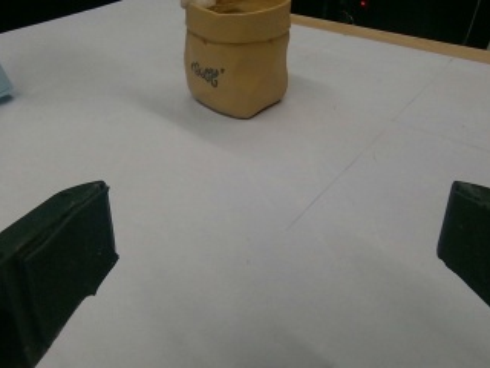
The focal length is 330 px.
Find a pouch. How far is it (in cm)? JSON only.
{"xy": [238, 52], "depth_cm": 22.4}
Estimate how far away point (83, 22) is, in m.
0.479
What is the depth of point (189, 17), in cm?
23.4
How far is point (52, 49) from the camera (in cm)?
39.7
